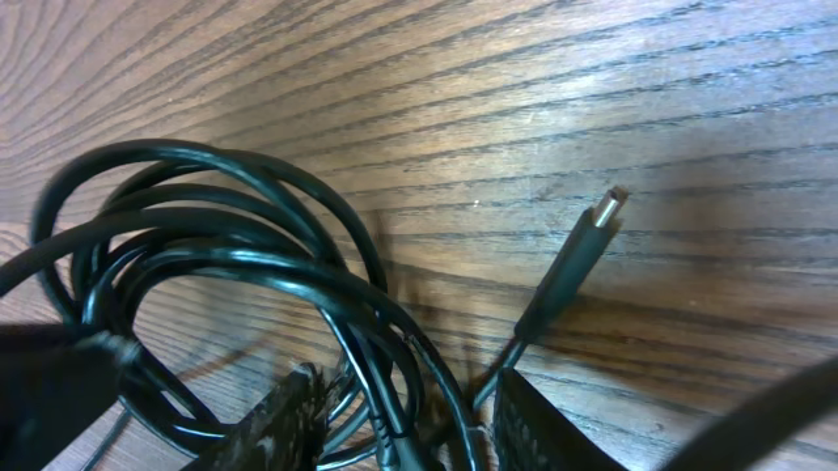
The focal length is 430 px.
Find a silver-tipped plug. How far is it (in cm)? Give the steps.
Position in the image: (606, 209)
Edge pixels: (595, 226), (622, 188)
Size in pixels = √((622 − 595)² + (226 − 188)²) = 47 px
Actual size ≈ 1.0 cm
Depth = focal length × actual size ÷ size in pixels = 430 × 1.0 ÷ 47 = 9.1 cm
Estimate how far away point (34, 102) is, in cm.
23.7
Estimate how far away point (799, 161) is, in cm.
8.0
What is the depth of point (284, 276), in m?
0.094
